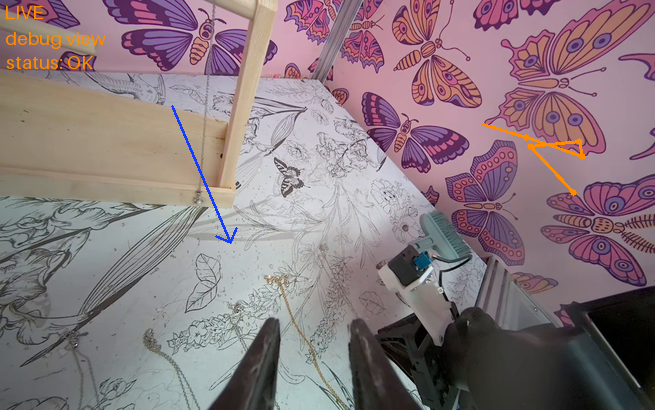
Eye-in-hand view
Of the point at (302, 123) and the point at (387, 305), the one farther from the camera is the point at (302, 123).
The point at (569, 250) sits 49.5cm from the camera.
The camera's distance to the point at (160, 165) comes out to 33.7cm.
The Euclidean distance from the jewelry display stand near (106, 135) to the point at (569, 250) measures 88.2cm.
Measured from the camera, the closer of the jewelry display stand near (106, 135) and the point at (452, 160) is the jewelry display stand near (106, 135).
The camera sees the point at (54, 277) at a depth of 22.2cm.
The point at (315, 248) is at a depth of 37.5cm.
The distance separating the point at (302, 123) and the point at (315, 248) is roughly 32.2cm.
